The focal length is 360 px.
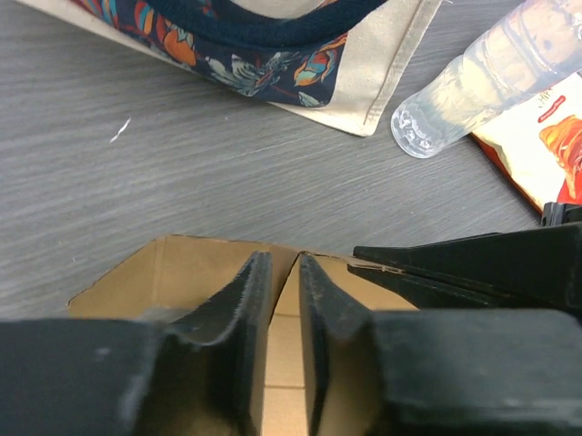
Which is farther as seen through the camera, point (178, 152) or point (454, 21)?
point (454, 21)

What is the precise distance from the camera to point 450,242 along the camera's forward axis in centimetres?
14.2

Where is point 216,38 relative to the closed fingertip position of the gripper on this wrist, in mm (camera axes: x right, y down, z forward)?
(-35, -111, 33)

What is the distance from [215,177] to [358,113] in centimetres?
15.0

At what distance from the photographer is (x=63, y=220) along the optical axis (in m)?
0.235

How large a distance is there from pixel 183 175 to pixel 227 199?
38mm

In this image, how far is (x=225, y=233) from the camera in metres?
0.273

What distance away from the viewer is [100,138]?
260mm

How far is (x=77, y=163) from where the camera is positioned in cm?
24.9

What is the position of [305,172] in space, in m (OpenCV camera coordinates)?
(0.012, -0.042, 0.316)

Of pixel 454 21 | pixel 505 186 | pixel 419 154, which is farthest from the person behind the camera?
pixel 454 21

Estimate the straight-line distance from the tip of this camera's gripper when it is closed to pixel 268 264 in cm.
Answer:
1.7

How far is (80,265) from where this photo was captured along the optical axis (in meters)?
0.231

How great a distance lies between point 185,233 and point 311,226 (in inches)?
4.03

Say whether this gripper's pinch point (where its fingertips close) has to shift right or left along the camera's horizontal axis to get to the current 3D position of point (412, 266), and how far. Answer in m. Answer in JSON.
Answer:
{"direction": "right", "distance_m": 0.056}

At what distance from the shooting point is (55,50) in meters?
0.266

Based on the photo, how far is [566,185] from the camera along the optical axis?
40.4 centimetres

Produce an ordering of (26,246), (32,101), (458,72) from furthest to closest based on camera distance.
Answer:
(458,72) → (32,101) → (26,246)

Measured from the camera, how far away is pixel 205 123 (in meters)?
0.294

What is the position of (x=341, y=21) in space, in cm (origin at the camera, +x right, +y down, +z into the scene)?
(2.3, -9.2, 16.5)

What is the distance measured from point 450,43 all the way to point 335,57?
0.274 metres

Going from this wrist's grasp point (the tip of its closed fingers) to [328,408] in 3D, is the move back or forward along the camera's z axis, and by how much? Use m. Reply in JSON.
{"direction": "back", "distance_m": 0.085}

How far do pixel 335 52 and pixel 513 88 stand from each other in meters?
0.138

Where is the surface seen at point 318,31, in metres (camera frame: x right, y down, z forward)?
(0.013, -0.090, 0.170)

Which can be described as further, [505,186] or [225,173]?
[505,186]

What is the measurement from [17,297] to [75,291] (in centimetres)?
3.0

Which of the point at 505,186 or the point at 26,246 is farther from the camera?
the point at 505,186
